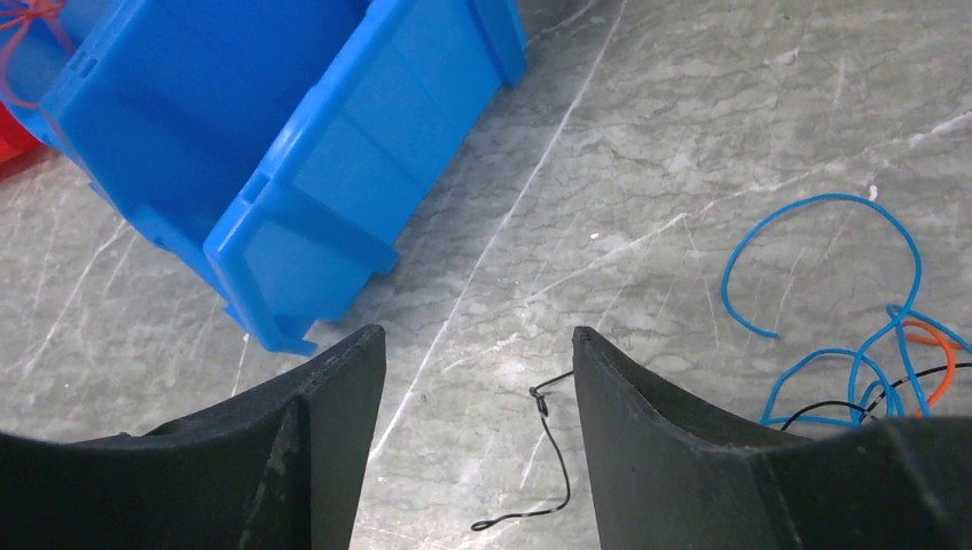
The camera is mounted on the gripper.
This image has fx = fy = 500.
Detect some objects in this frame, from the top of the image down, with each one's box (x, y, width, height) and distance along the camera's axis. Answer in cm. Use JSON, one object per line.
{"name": "blue plastic bin", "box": [9, 0, 516, 354], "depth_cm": 19.3}
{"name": "orange cable", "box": [902, 320, 54, 97], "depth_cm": 20.8}

